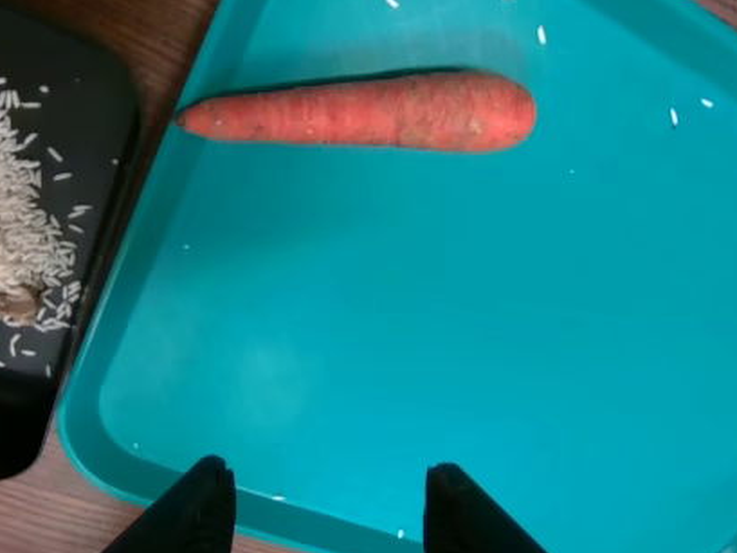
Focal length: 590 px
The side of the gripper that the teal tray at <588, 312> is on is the right.
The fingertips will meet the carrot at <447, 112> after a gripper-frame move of 0.041 m right, 0.035 m up and 0.138 m forward.
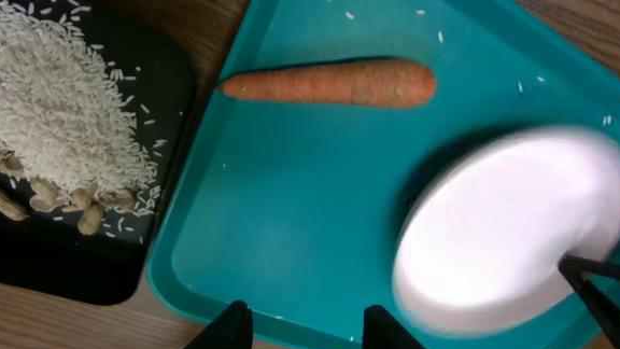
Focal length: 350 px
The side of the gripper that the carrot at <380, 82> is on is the right.
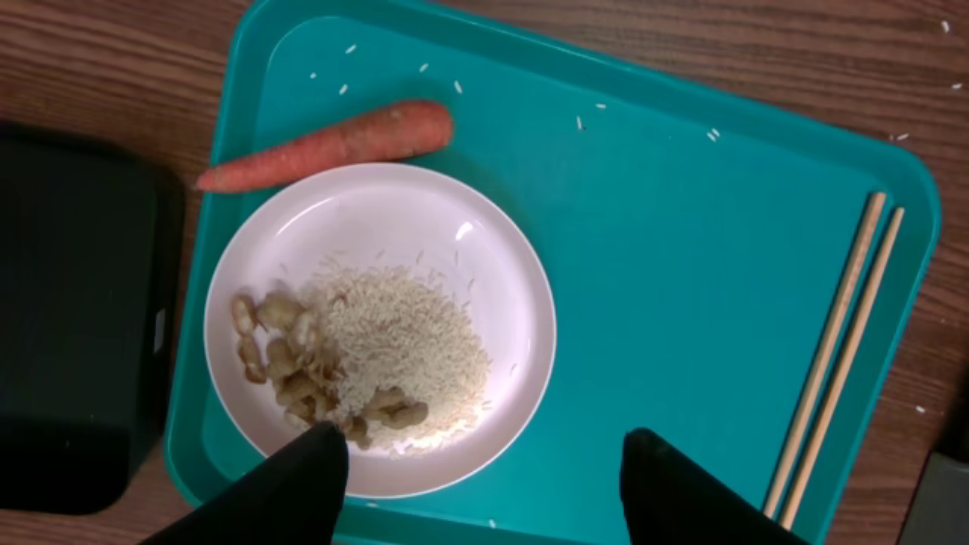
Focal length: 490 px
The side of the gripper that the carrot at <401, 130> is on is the left.
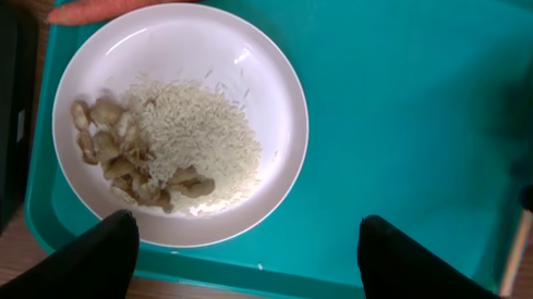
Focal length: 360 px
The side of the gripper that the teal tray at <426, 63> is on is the right.
